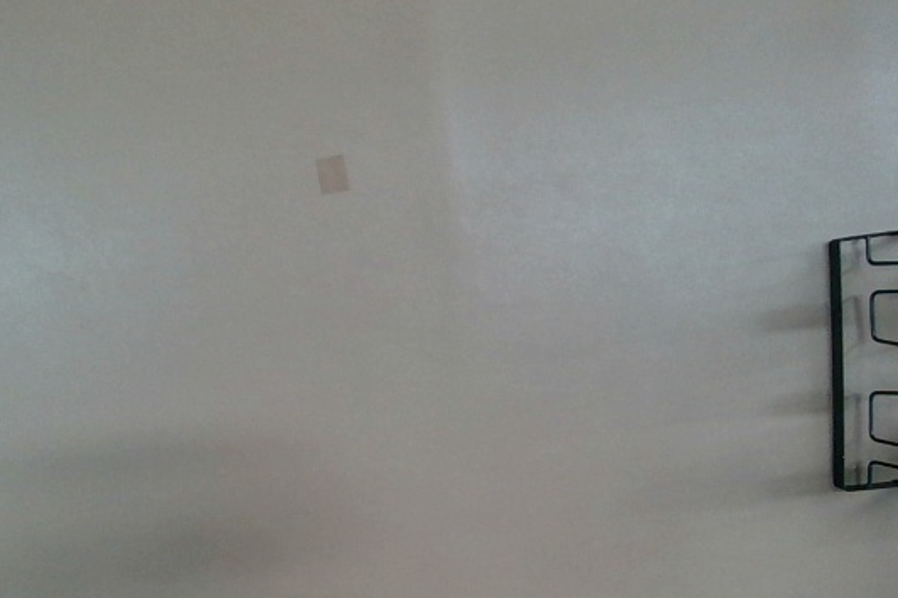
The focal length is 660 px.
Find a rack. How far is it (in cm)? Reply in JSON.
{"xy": [887, 270], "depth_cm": 57.0}
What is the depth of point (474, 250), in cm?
56.3
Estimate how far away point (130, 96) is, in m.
0.542
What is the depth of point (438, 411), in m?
0.581
